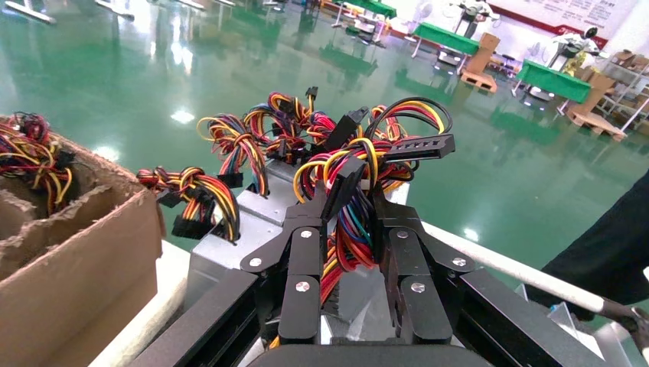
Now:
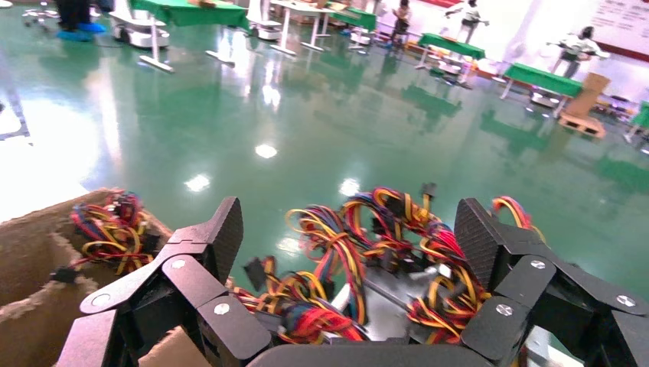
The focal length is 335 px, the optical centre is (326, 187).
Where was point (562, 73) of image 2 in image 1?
[462, 32]
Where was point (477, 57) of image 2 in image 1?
[389, 16]
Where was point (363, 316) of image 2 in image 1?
[265, 190]
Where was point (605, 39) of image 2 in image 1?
[496, 2]
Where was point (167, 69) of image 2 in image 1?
[46, 19]
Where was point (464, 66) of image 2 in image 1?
[378, 25]
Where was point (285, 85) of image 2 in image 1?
[197, 42]
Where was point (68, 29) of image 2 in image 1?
out of view
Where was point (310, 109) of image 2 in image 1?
[227, 69]
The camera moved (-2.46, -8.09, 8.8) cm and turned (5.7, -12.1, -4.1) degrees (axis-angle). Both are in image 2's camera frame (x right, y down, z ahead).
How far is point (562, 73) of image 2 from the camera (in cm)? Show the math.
Match in image 1: (462, 32)
Lens distortion: small
With the camera's turn undone = (462, 32) rotated by (-5.7, 12.1, 4.1) degrees = (557, 68)
Shift in x = 557 − 562 = -5 px, too small to triangulate
Depth by eye ≈ 535.2 cm
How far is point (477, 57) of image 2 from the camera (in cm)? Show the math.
Match in image 1: (389, 16)
Lens distortion: small
With the camera's turn undone = (389, 16) rotated by (-5.7, 12.1, 4.1) degrees = (473, 54)
Shift in x = 473 − 477 = -4 px, too small to triangulate
Depth by eye ≈ 538.2 cm
